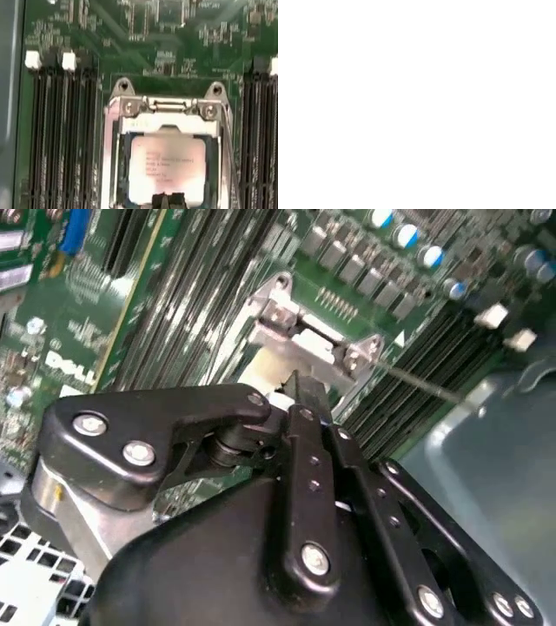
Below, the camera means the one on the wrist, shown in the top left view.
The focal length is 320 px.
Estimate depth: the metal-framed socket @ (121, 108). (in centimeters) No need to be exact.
19 centimeters
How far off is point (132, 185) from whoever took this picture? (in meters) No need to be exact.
0.18 meters
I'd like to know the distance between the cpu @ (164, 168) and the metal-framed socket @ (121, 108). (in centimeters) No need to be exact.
4 centimeters
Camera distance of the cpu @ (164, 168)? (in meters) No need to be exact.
0.18 meters
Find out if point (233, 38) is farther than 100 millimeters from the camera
yep
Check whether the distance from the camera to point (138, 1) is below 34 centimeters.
yep
